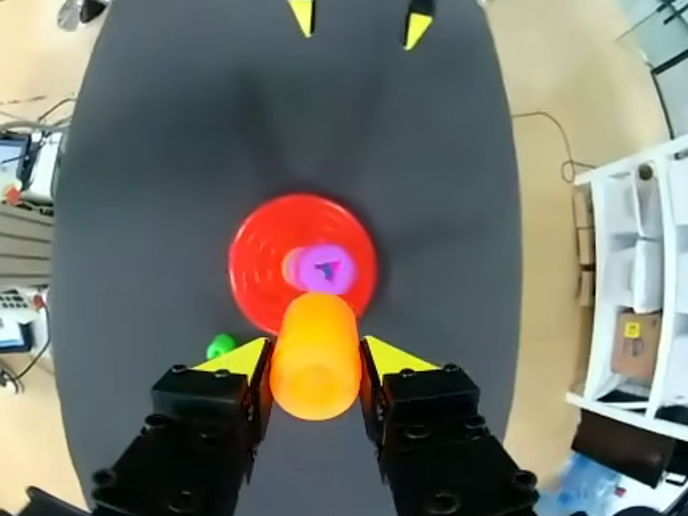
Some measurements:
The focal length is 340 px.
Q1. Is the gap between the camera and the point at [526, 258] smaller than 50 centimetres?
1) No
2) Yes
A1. 1)

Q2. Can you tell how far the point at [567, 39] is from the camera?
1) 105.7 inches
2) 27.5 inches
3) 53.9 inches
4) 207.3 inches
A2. 3)

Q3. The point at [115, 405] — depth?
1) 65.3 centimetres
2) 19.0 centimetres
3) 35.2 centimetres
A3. 3)

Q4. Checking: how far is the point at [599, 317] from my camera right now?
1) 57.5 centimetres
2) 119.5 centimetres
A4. 2)

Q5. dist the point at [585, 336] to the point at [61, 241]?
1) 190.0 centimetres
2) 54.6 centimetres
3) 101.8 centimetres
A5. 1)

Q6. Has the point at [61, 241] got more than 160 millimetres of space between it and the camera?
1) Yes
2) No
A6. 1)

